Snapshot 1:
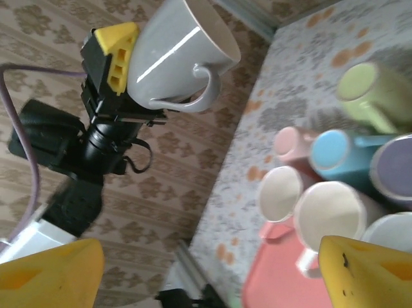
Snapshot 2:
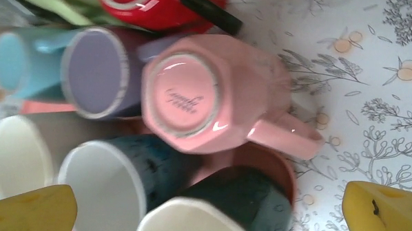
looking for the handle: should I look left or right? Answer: right
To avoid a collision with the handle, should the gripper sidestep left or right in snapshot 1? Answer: left
